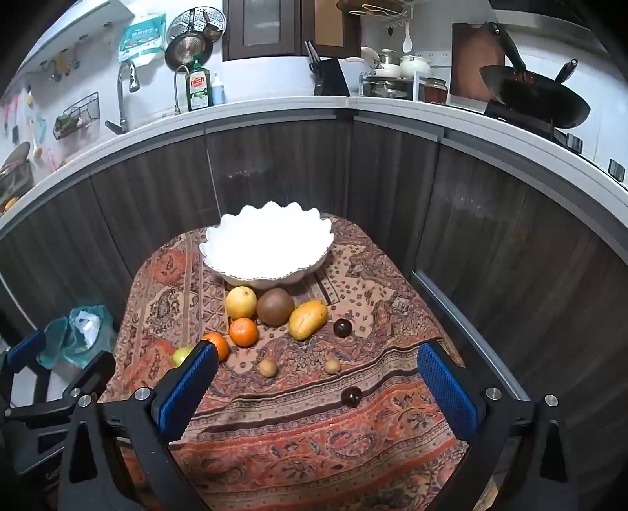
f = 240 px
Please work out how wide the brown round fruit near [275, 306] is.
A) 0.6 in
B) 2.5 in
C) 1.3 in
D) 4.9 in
B)
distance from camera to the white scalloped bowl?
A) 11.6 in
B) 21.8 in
B)
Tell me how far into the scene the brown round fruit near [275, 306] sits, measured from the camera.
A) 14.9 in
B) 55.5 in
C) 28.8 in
A)
